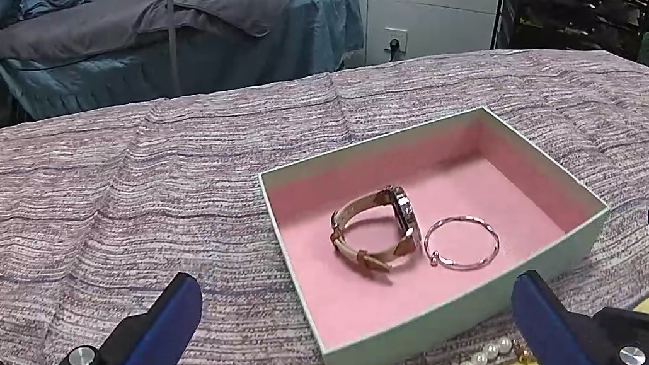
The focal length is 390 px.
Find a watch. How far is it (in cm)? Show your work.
Location: (374, 261)
Endpoints: (336, 249), (415, 218)
Size in the image = sqrt((415 - 336)**2 + (249 - 218)**2) = 85 px
Actual size ~ 5.7 cm
Distance = focal length * actual size / size in the image = 390 * 5.7 / 85 = 26.2 cm
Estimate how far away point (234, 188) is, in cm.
32.9
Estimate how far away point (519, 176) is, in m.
0.30
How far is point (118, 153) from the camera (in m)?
0.36
